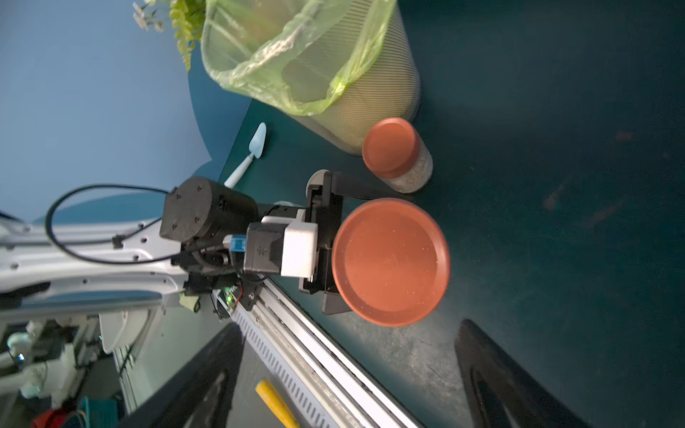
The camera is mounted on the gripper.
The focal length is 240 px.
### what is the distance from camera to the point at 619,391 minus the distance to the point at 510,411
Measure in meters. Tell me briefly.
Something like 0.184 m.

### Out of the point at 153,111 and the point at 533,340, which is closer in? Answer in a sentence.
Pretty sure it's the point at 533,340.

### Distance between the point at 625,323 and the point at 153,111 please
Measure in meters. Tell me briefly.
Best guess: 0.957 m.

